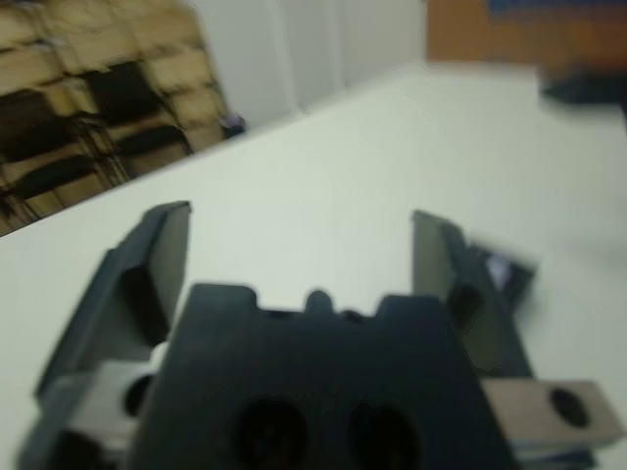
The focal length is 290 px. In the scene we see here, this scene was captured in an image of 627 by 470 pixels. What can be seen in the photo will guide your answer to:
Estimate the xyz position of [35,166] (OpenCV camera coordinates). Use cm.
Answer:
(-188.5, -50.5, 206.2)

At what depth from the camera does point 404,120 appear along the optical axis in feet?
1.884

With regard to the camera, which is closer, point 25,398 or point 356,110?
point 25,398

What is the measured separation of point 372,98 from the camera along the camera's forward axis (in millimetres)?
746

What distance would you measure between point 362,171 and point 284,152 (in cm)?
18.7

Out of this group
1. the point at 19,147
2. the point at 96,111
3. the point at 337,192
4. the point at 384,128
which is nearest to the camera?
the point at 337,192

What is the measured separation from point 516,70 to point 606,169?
55.2cm

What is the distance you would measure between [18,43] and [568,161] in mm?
3163

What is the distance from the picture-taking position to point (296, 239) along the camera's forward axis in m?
0.330

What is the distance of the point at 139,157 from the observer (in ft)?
7.233

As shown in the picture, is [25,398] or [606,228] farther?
[606,228]

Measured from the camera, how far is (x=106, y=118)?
7.128 feet

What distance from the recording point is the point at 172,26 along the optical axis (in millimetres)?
2486

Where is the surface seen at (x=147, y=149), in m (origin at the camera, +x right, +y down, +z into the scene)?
(-1.115, -0.655, 2.165)

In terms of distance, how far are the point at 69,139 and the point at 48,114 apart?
0.637ft

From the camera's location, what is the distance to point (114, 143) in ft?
7.109

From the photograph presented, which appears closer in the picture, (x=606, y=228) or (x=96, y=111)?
(x=606, y=228)

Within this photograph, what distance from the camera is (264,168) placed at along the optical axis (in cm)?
51.0

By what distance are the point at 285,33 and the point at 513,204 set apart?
275.4 centimetres

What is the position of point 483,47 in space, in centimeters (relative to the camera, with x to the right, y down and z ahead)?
(51.0, -51.7, 77.8)

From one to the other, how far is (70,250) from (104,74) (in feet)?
7.709

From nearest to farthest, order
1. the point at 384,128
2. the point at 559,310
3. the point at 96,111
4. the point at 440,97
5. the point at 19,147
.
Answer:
the point at 559,310
the point at 384,128
the point at 440,97
the point at 19,147
the point at 96,111

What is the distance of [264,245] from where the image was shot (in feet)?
1.090
